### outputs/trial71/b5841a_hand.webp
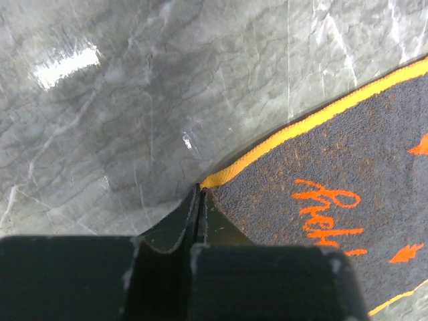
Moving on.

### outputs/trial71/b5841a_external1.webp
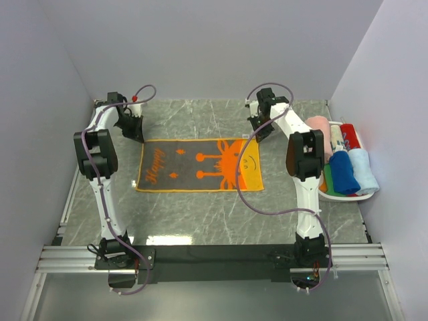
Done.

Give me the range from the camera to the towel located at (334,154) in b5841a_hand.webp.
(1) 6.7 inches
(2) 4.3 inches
1
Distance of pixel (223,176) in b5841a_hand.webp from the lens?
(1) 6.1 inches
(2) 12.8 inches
1
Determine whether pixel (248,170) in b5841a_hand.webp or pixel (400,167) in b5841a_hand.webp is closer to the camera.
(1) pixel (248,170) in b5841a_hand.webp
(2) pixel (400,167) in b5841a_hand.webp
1
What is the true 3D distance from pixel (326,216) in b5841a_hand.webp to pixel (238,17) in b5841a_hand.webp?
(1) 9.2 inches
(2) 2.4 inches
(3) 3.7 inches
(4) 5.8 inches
4
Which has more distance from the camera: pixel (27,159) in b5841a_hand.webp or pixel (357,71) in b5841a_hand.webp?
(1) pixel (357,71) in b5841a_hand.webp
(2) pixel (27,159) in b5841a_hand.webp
1
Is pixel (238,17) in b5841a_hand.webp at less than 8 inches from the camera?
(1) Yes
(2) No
1
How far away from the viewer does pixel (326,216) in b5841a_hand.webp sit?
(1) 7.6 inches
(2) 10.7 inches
1
